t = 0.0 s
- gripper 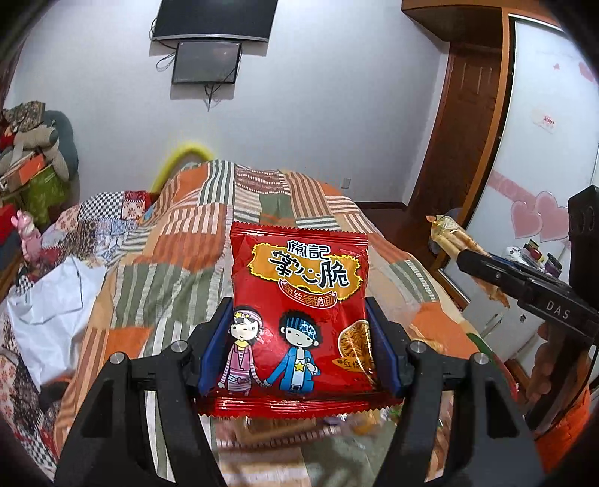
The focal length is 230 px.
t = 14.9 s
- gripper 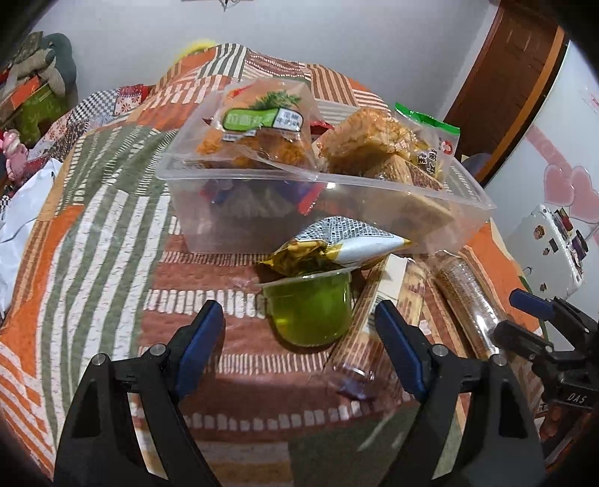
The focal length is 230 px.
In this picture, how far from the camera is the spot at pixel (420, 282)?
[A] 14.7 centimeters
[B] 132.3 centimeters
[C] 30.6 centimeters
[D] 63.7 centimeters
A

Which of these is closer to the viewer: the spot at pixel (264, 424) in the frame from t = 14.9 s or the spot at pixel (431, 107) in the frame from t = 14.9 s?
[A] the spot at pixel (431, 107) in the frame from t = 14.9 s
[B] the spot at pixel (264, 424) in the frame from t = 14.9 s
B

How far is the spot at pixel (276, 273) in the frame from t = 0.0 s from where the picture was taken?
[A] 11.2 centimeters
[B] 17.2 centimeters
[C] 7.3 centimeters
A

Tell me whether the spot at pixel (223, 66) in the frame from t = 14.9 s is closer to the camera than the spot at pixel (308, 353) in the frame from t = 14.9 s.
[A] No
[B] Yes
A

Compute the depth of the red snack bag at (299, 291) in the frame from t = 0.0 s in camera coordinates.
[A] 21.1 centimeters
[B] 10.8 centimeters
B

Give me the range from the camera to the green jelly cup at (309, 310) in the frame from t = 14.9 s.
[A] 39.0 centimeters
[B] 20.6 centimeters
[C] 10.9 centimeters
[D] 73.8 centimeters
C

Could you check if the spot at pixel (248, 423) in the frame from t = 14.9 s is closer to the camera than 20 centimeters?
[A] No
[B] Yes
B

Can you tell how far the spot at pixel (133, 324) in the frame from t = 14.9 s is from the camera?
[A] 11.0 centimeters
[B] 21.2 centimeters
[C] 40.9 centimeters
A

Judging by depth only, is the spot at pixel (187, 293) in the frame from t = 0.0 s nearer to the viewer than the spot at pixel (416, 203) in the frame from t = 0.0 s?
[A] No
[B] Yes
B

